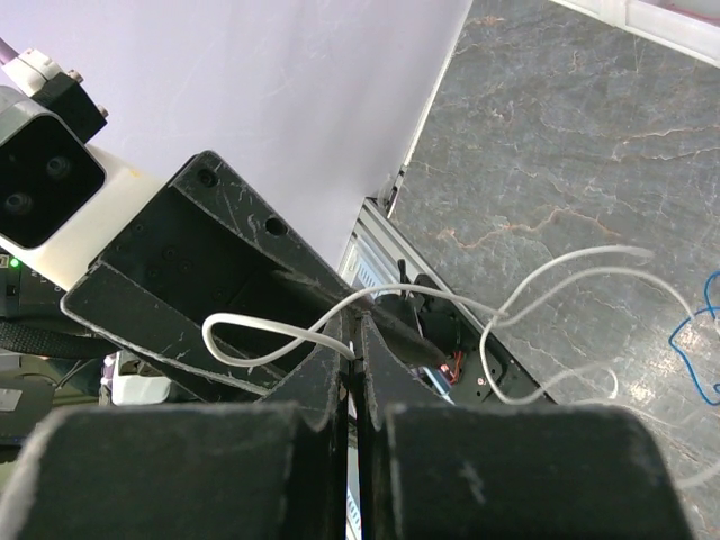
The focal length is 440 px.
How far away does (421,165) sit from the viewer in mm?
677

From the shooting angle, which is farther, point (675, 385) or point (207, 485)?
point (675, 385)

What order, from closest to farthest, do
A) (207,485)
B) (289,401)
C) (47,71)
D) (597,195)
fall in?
(207,485)
(289,401)
(47,71)
(597,195)

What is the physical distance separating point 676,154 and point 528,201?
0.15m

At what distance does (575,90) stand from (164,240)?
1.500 ft

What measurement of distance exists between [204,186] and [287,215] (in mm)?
604

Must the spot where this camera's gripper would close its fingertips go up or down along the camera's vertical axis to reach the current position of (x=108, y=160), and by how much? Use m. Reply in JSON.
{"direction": "up", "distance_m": 0.062}

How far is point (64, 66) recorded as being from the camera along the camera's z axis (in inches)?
20.02

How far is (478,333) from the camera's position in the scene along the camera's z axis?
1.862 feet

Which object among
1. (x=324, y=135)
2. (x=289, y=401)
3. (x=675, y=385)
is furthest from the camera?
(x=324, y=135)

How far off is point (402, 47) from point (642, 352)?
1.747 feet

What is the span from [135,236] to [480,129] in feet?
1.66

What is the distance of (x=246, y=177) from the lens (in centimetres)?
69.1

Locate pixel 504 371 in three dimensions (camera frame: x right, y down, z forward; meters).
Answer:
(0.177, 0.122, 0.530)

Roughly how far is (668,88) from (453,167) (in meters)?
0.27

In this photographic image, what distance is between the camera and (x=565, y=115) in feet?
1.54

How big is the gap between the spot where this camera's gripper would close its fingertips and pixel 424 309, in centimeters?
50.1

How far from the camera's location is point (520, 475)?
3.1 cm

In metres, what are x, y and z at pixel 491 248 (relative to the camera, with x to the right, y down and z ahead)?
(0.168, -0.029, 0.556)

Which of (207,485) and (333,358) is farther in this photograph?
(333,358)

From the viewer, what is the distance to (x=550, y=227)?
483mm

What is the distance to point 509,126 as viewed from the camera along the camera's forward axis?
0.54 meters

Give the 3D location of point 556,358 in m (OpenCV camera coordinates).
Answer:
(0.215, 0.095, 0.474)

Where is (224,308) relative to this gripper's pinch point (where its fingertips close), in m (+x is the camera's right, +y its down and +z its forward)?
(-0.053, -0.003, 0.031)

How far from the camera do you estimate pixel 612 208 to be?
426 millimetres

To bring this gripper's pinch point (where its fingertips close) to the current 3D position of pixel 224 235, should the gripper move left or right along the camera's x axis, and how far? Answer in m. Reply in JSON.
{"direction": "left", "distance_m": 0.052}

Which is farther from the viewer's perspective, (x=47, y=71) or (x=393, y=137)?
(x=393, y=137)
